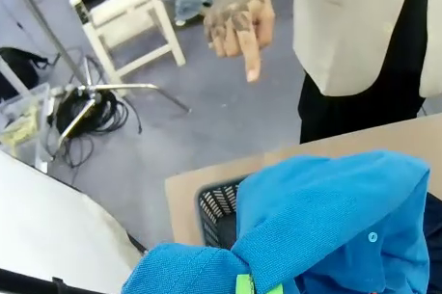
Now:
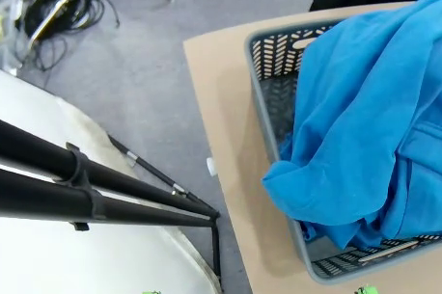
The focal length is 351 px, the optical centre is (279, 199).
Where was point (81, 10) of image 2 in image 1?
[107, 112]
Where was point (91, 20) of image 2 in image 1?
[116, 124]
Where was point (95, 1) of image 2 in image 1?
[119, 105]
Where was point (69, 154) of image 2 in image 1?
[53, 286]
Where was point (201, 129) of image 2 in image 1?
hidden
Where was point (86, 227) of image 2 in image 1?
out of view
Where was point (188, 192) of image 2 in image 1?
hidden
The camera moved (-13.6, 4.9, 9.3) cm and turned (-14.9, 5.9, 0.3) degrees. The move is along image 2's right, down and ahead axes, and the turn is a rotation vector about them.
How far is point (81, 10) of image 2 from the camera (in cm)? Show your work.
Match in image 1: (107, 112)
Lens distortion: too large to triangulate
Depth ≈ 135.4 cm
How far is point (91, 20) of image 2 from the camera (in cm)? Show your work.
Match in image 1: (116, 124)
Lens distortion: too large to triangulate
Depth ≈ 137.3 cm
